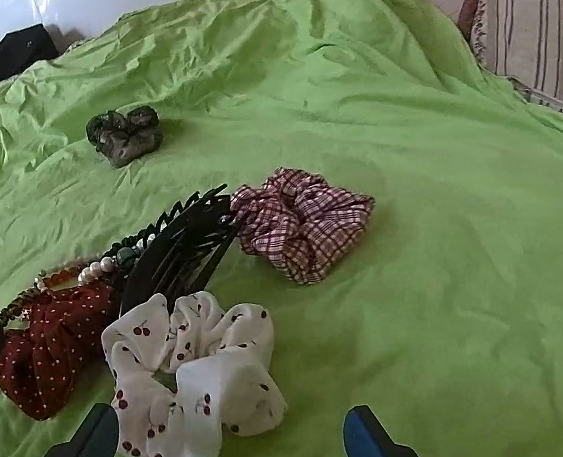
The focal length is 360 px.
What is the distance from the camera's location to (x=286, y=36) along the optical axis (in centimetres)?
49.2

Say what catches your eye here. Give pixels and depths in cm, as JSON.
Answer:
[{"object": "white scrunchie", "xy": [196, 377], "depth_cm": 11.2}]

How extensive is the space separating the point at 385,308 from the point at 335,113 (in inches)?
11.15

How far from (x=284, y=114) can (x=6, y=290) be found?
14.38 inches

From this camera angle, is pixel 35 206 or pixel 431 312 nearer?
pixel 431 312

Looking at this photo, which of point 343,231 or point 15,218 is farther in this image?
point 15,218

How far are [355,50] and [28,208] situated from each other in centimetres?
44.8

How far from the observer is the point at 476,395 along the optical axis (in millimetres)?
133

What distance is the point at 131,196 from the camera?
1.076 ft

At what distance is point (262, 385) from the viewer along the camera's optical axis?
123 millimetres

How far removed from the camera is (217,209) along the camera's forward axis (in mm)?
210

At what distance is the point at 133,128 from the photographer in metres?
0.41

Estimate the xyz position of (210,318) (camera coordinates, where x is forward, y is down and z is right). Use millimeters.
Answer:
(152, 39, -31)

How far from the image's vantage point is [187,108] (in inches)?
18.98

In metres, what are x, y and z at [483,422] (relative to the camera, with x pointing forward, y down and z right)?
(0.121, 0.075, 0.091)

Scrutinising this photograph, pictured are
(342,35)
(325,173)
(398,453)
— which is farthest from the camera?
(342,35)

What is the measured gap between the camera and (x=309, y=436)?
12.9 cm

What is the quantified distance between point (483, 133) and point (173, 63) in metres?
0.42
